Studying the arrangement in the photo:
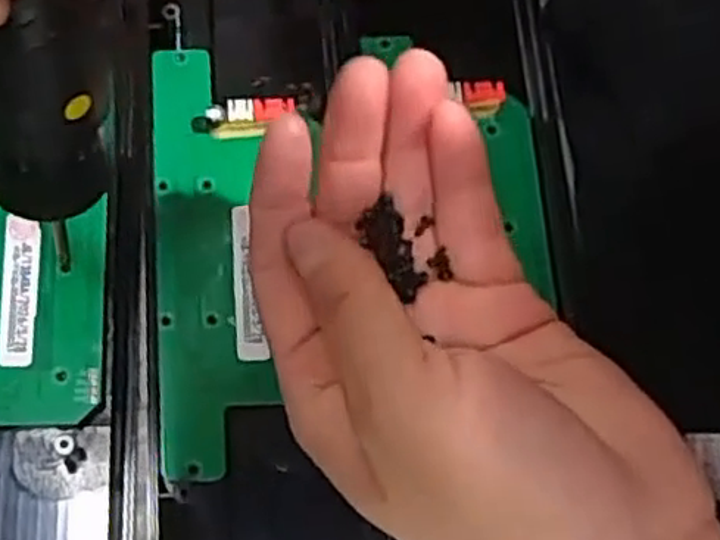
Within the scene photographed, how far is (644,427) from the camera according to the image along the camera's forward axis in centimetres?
21.9

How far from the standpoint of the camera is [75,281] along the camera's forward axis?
0.269 metres

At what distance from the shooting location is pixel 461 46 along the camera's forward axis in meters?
0.343

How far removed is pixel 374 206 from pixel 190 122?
0.288 ft

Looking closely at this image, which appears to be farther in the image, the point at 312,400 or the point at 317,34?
the point at 317,34

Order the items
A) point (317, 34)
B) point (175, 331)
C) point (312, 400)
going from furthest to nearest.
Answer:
point (317, 34)
point (175, 331)
point (312, 400)

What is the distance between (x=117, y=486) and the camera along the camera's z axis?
0.858ft

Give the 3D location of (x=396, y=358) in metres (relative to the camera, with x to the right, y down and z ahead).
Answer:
(0.007, 0.019, 0.203)

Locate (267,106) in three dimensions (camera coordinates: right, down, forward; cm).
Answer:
(-3.0, -5.2, 29.2)

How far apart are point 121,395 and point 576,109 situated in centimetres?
19.1

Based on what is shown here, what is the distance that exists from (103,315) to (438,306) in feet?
0.337

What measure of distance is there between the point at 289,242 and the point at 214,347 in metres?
0.062

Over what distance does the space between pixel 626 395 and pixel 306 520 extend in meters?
0.100

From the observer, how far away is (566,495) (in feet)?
0.621

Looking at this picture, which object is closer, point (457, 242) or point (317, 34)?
point (457, 242)

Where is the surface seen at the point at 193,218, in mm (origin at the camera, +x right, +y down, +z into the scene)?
(-53, -16, 283)

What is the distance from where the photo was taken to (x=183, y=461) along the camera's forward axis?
10.26 inches

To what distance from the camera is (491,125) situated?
0.313m

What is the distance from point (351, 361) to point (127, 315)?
9.7 centimetres

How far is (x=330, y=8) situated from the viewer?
33.0 centimetres

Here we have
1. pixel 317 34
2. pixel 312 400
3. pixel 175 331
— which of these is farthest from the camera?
pixel 317 34

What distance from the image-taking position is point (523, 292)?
237 mm
